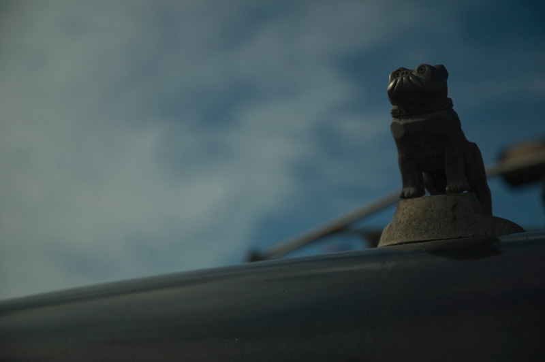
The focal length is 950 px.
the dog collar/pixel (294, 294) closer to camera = pixel (294, 294)
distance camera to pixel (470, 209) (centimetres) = 58.0
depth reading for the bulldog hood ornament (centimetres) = 62.9
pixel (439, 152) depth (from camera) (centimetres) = 62.1
